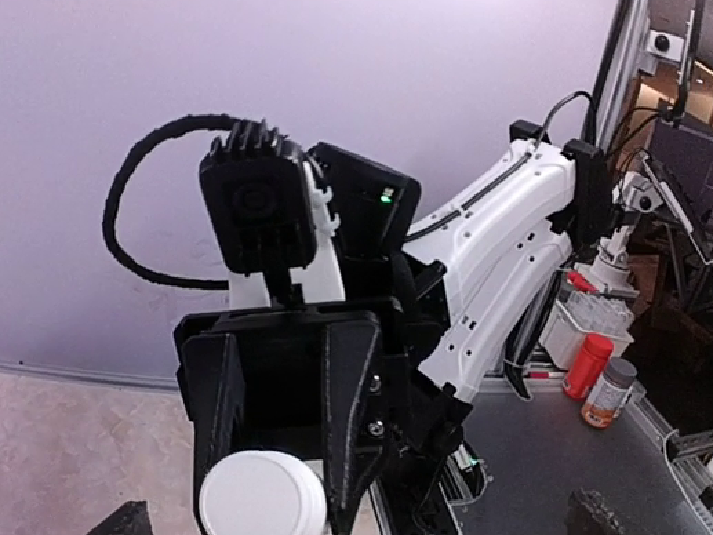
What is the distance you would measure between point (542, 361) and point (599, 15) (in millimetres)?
592

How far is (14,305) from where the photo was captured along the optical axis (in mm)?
560

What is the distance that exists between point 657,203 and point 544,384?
377 millimetres

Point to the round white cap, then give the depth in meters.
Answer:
(264, 505), 0.106 meters

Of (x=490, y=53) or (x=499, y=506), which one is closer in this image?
(x=499, y=506)

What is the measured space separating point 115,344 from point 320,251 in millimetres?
534

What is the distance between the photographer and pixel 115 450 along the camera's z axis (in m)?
0.465

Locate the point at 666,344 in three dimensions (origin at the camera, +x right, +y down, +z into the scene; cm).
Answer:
(208.4, 49.2, 278.8)

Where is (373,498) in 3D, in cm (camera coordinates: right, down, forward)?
(1.8, 25.4, 49.7)

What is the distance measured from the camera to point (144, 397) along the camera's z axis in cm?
55.4

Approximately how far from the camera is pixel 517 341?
743 millimetres

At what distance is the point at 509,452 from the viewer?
604 mm

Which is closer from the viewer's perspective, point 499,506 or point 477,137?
point 499,506

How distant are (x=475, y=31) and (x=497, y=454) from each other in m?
0.540

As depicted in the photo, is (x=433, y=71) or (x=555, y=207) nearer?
(x=555, y=207)

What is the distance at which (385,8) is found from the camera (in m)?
0.506

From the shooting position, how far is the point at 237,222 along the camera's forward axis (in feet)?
0.543

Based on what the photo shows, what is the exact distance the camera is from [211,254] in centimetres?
59.5
